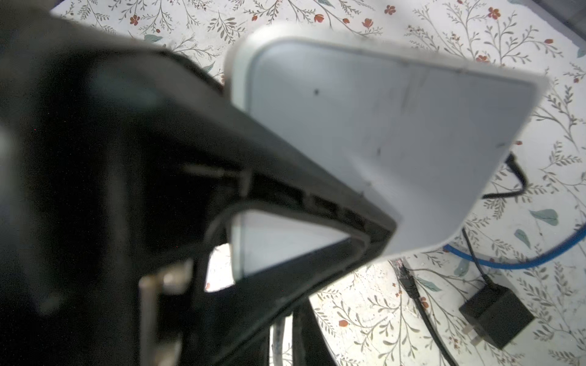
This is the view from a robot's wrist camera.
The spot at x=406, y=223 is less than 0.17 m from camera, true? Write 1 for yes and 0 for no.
1

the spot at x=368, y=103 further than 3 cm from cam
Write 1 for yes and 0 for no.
1

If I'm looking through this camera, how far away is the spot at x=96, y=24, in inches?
13.8 in

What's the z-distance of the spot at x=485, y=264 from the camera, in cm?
23.7 cm

